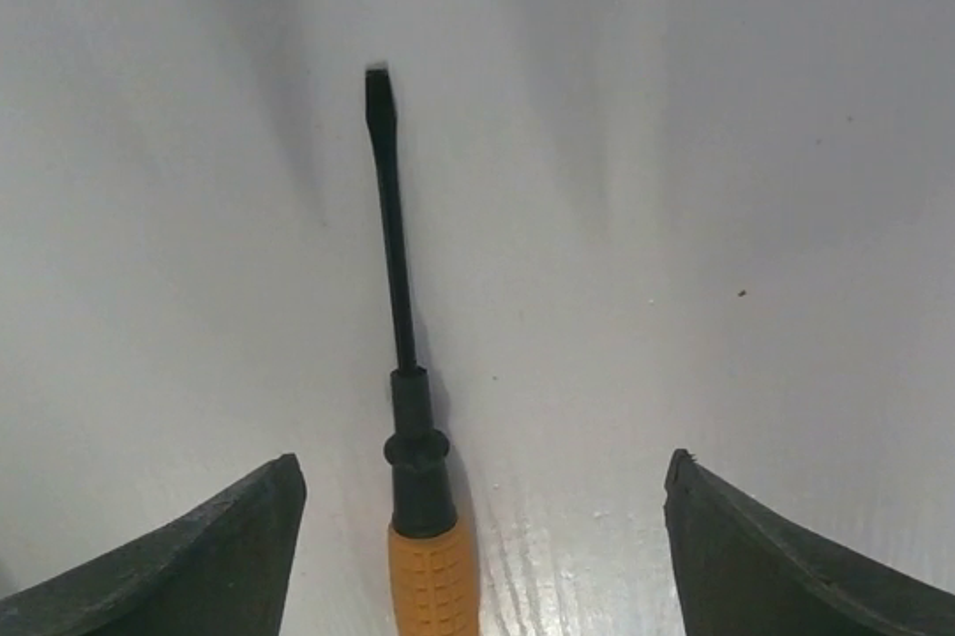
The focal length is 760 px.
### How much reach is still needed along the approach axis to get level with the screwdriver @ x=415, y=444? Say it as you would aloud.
three centimetres

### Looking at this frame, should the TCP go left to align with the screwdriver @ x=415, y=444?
yes

